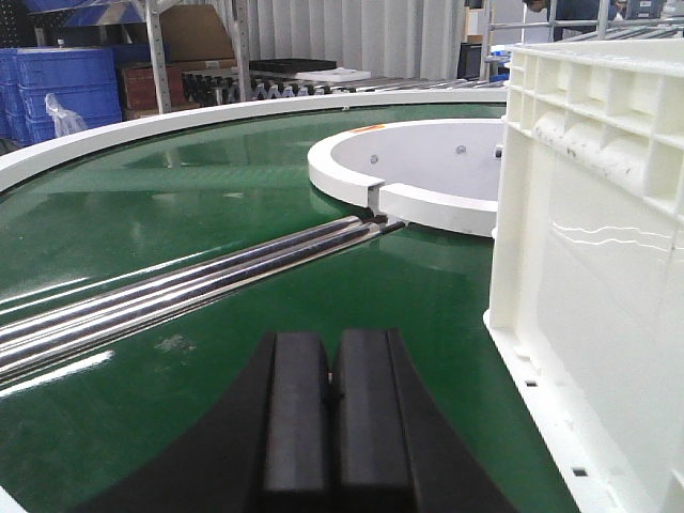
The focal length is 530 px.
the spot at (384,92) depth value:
62.6 inches
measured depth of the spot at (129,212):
29.7 inches
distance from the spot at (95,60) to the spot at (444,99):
63.6 inches
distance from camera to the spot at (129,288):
21.1 inches
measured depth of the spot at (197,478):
2.8 inches
